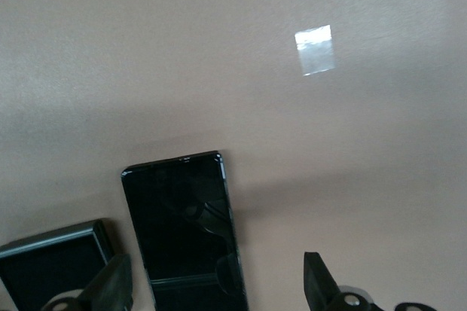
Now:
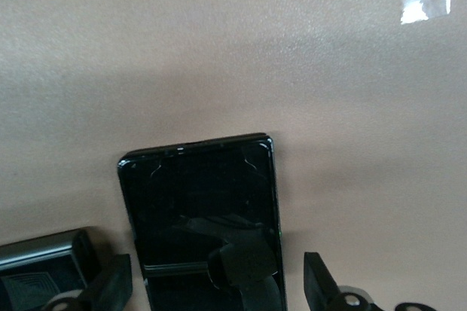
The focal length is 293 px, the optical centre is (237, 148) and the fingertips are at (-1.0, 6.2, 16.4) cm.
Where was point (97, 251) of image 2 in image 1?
[110, 237]
